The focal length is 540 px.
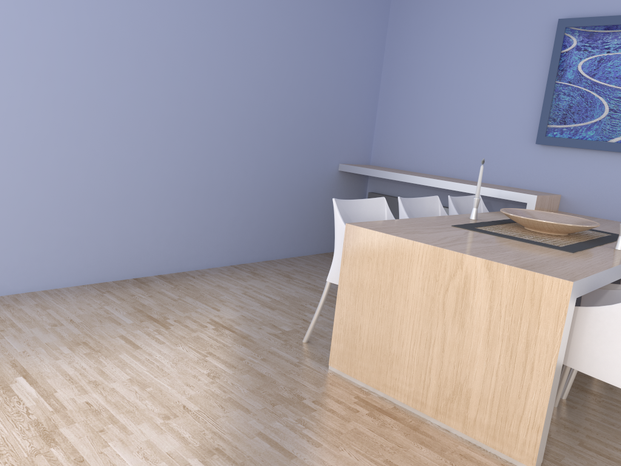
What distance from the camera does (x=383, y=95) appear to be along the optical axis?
510 cm

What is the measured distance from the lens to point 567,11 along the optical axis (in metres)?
3.93

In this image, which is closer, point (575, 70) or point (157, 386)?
point (157, 386)

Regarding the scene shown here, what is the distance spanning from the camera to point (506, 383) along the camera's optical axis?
1.97 meters

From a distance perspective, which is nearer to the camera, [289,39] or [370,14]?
[289,39]

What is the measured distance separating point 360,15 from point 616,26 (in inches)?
79.6

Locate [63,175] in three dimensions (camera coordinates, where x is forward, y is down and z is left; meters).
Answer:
(3.19, -0.34, 1.46)

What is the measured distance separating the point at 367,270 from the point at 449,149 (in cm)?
261

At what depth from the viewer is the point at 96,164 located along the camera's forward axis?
3.32 meters

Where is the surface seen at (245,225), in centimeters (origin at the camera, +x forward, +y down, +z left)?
(428, -6, 51)

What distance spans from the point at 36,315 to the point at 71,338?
382 millimetres

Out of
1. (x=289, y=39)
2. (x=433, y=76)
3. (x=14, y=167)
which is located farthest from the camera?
(x=433, y=76)

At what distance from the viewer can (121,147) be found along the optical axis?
11.2ft

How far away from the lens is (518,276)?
192 cm

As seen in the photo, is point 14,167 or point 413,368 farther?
point 14,167

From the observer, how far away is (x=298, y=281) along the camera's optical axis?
4.01 metres

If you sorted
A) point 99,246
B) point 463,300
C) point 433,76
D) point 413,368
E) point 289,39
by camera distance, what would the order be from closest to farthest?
point 463,300
point 413,368
point 99,246
point 289,39
point 433,76

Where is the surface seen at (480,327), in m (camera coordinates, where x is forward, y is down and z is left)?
(2.03, 0.36, -0.64)

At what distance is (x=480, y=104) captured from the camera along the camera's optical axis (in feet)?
14.5

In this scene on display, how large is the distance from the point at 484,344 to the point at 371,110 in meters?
3.46

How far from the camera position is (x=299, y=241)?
15.6ft

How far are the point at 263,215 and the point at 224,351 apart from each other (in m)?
1.88

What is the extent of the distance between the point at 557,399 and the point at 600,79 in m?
2.41
